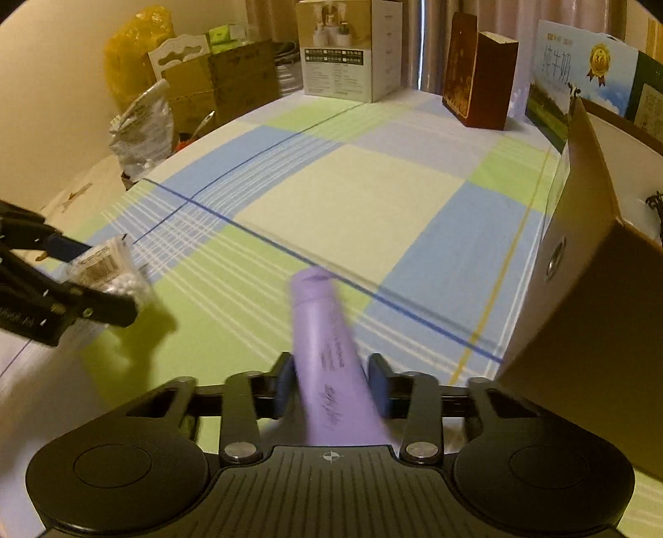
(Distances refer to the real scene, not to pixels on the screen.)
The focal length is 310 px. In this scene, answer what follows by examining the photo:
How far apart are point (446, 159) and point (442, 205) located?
93 mm

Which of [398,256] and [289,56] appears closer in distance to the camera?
[398,256]

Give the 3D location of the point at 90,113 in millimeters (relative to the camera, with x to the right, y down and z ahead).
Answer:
(-1167, -844, 985)

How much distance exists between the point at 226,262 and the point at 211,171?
0.530ft

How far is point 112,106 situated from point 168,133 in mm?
661

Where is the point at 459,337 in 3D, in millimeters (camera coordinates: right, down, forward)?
(78, 30, 175)

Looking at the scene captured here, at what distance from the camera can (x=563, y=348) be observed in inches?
3.89

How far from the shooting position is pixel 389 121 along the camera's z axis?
1.243ft

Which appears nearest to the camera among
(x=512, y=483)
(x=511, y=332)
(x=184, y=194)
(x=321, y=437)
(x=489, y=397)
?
(x=512, y=483)

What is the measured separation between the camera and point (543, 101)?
0.344 m

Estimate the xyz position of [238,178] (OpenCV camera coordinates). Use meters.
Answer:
(-0.098, -0.116, 0.306)

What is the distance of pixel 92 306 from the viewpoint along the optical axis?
0.127 meters

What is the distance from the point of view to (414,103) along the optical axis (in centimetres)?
43.2

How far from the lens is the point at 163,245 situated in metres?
0.248

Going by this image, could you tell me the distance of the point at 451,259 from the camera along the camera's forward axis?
0.213 m

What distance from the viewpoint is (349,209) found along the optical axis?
10.09 inches

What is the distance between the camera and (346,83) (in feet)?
1.387

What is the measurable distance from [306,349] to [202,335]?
90mm

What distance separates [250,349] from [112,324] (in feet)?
0.281

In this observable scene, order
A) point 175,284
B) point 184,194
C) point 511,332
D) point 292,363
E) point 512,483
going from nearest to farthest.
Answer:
point 512,483 → point 292,363 → point 511,332 → point 175,284 → point 184,194

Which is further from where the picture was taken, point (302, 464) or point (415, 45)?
point (415, 45)

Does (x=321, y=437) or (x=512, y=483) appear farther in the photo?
(x=321, y=437)

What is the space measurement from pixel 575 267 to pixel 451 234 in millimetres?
148
